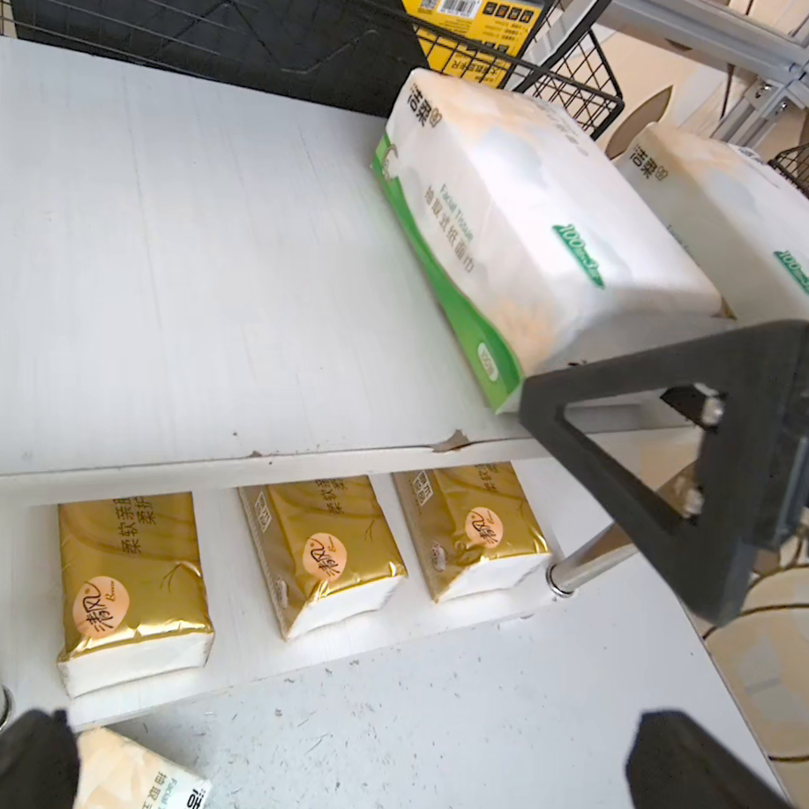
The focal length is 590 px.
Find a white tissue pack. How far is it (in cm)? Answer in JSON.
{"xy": [561, 277], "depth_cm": 18.9}
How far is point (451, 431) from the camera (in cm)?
20.8
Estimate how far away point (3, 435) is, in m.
0.150
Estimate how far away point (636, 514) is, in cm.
15.9
